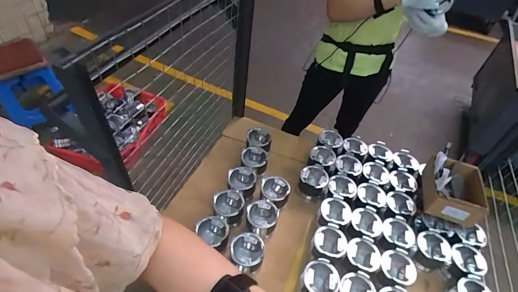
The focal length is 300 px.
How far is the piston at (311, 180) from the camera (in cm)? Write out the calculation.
Opposite edges: (313, 165), (313, 199)
Physical span ≈ 12.4 cm
Span in pixels = 199 - 165 = 34 px
Distance = focal length * physical span / span in pixels = 300 * 12.4 / 34 = 109.4 cm
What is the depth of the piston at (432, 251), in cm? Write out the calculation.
Opposite edges: (429, 230), (429, 271)
Physical span ≈ 12.8 cm
Span in pixels = 271 - 230 = 41 px
Distance = focal length * physical span / span in pixels = 300 * 12.8 / 41 = 93.7 cm
